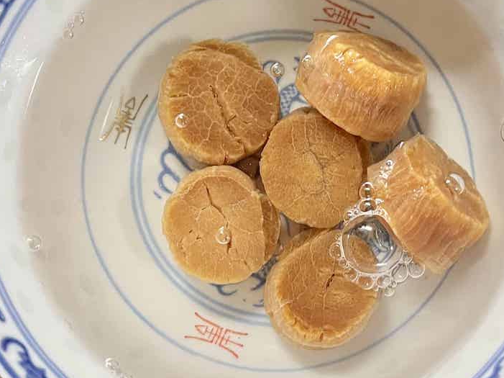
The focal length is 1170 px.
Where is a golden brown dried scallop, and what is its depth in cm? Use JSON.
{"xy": [430, 203], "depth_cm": 26.2}
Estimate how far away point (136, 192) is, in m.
0.290
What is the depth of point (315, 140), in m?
0.282
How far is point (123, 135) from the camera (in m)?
0.289
